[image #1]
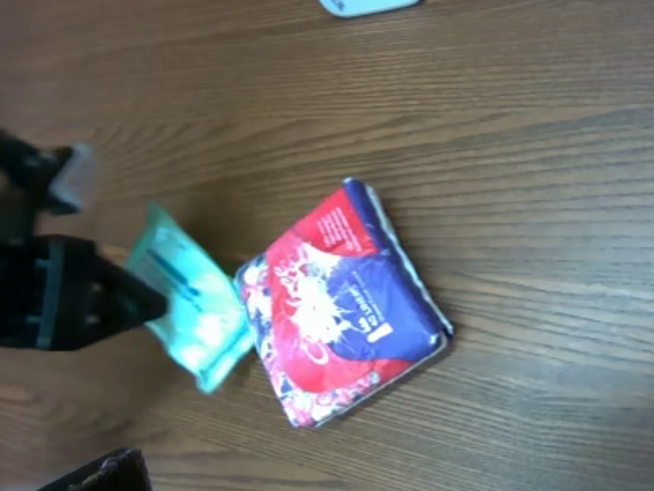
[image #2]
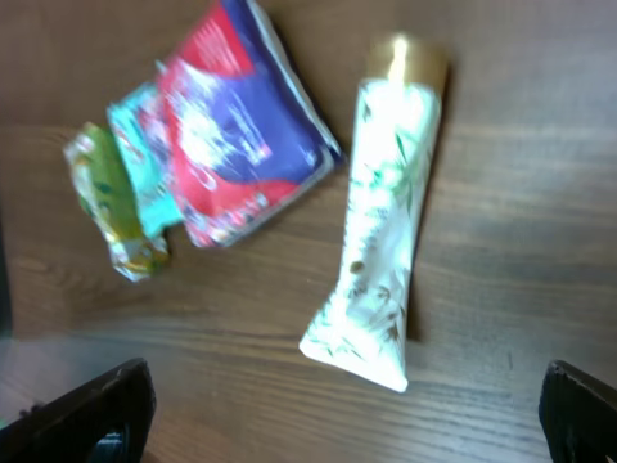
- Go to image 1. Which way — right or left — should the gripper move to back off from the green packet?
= right
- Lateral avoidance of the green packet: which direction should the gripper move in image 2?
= right
